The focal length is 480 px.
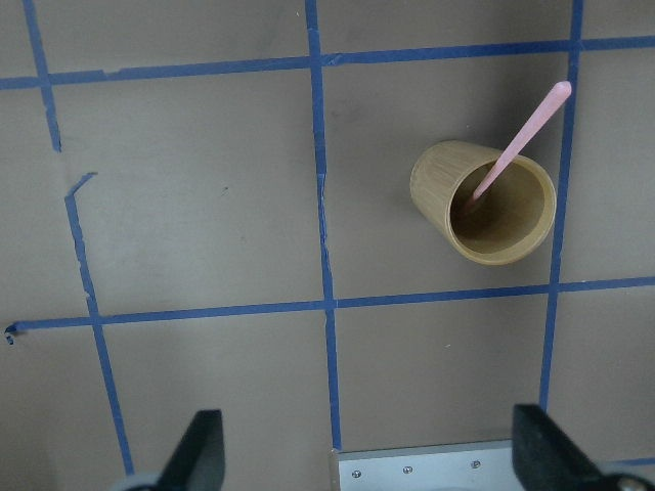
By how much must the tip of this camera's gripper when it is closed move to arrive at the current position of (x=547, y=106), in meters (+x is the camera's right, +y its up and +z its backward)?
(0.104, 0.131, -0.093)

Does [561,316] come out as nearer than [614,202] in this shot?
No

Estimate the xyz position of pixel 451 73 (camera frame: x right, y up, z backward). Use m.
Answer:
(0.112, 0.159, -0.437)

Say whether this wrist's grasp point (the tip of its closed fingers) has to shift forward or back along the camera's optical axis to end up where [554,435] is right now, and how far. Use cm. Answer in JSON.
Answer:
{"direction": "back", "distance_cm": 3.7}

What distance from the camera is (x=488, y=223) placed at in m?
0.43

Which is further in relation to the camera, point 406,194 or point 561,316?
point 561,316

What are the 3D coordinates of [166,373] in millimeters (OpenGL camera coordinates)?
(-179, -141, -521)

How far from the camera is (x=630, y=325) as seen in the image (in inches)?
20.57

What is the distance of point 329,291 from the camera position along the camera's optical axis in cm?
49.8

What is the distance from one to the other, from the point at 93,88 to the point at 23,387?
33.5 centimetres

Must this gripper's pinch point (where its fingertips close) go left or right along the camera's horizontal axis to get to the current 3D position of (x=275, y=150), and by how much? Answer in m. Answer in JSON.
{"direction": "left", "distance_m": 0.063}

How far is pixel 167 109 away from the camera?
43.9 cm

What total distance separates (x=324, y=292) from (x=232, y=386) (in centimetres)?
15.2

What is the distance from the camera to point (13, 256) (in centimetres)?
47.6

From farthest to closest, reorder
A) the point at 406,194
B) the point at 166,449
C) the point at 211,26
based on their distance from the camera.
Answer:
the point at 166,449 > the point at 406,194 > the point at 211,26

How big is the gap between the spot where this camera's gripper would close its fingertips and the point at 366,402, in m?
0.40

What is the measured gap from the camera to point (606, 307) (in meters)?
0.51

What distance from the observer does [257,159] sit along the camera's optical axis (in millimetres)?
455

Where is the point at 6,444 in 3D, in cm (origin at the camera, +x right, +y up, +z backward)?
(-37.1, -22.9, -54.2)

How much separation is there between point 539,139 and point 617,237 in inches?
5.43

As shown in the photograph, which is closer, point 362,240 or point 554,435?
point 554,435

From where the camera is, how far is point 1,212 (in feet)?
1.52

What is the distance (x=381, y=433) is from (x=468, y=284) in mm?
204

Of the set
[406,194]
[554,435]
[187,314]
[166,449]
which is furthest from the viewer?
[166,449]

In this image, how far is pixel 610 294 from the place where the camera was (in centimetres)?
51.0

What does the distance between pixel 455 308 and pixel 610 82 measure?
263 mm

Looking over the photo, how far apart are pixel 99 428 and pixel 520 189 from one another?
510 millimetres
